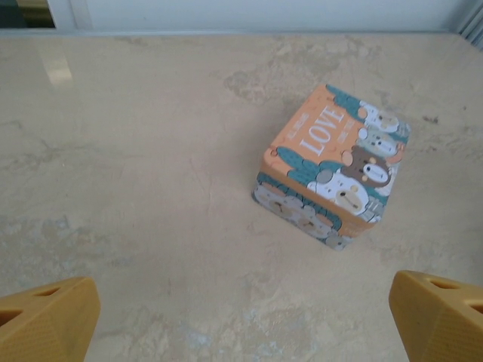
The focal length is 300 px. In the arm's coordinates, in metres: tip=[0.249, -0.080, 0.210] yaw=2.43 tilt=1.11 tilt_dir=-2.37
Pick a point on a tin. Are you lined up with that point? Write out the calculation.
Tin: at (332, 177)
Where the gripper would land, going straight down: (203, 356)
Offset right in the picture ≈ 0.114 m
Offset up in the picture ≈ 0.150 m
Picture right, in the arm's axes = (cos(yaw), sin(yaw)) = (cos(2.43), sin(2.43)) = (-0.757, 0.653)
Picture up, in the arm's axes = (-sin(yaw), cos(yaw)) = (-0.653, -0.757)
Move = offset right × picture right + offset up × picture up = 0.114 × (-0.757, 0.653) + 0.150 × (-0.653, -0.757) = (-0.184, -0.039) m
Target = tip + move = (0.249, -0.080) + (-0.184, -0.039) = (0.065, -0.119) m
Distance to move = √((-0.184)² + (-0.039)²) = 0.188 m
Lined up (within 0.02 m)? 0.188 ≥ 0.02, so no
